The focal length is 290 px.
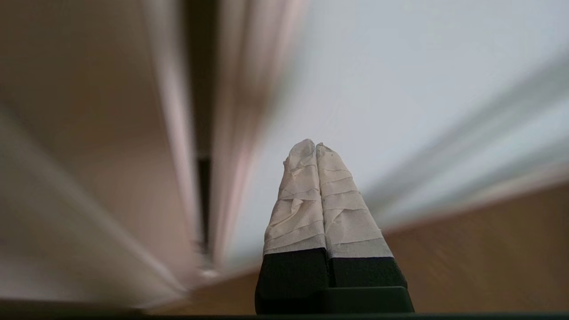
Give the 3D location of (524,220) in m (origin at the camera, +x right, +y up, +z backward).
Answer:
(0.956, -0.227, -1.146)

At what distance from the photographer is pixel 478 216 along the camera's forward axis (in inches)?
43.16

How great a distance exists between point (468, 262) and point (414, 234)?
0.213 metres

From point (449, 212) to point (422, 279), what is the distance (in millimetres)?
292

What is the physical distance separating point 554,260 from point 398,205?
941 millimetres

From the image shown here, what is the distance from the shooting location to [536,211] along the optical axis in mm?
1187

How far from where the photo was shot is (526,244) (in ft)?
3.581

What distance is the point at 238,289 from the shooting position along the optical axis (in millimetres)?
796

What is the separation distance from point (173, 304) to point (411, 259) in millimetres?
740

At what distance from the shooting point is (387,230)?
973 millimetres

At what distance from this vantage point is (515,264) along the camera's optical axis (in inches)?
40.92

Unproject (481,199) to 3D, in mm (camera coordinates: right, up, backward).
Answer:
(772, -141, -1133)

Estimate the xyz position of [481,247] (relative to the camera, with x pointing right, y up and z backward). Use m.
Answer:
(0.706, -0.303, -1.035)

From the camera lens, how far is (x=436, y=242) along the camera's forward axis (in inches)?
39.57

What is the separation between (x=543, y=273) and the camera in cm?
105.2

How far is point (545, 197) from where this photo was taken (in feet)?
4.067

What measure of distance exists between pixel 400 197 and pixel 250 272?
0.481 meters

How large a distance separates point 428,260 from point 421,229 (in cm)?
10.4
